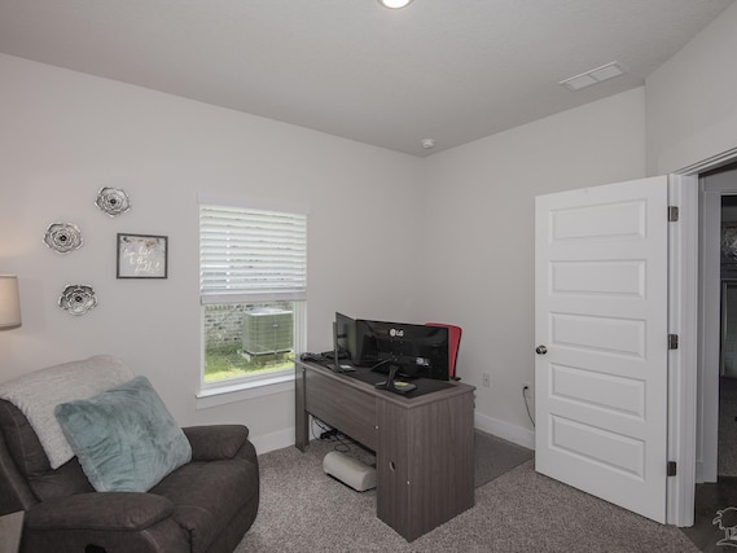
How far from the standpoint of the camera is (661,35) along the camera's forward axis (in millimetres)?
2154

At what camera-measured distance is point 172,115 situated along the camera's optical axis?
9.61 feet

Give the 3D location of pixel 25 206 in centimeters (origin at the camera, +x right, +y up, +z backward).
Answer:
(-207, 42, -245)

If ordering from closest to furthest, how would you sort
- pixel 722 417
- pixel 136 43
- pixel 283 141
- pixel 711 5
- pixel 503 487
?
pixel 711 5, pixel 136 43, pixel 503 487, pixel 283 141, pixel 722 417

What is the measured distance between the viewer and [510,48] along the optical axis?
2.28 meters

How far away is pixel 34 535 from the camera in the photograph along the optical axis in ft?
5.27

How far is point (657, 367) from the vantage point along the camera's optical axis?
2.38 m

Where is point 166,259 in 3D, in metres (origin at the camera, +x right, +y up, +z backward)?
(-1.45, 0.12, -2.91)

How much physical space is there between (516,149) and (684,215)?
1538 mm

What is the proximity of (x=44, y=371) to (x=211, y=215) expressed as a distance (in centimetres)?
148

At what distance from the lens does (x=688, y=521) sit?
91.7 inches

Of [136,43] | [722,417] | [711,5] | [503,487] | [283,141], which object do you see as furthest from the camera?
[722,417]

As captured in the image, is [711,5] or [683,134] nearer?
[711,5]

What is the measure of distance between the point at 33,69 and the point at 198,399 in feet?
7.79

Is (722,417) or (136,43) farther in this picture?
(722,417)

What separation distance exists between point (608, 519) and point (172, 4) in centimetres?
368

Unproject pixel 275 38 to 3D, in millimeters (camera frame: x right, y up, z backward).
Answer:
(-507, 1297, -2194)

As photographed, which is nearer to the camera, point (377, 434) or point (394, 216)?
point (377, 434)

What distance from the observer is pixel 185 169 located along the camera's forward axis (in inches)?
118

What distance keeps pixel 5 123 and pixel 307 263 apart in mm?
2144

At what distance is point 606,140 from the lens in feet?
9.69

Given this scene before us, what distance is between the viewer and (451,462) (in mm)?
2414

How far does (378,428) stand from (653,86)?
2790mm
